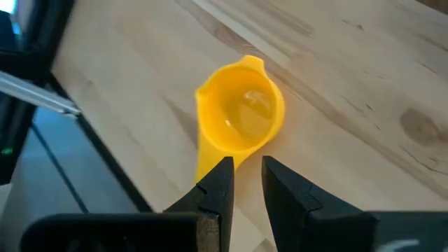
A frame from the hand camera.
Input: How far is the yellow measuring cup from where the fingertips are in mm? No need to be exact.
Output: About 117 mm.
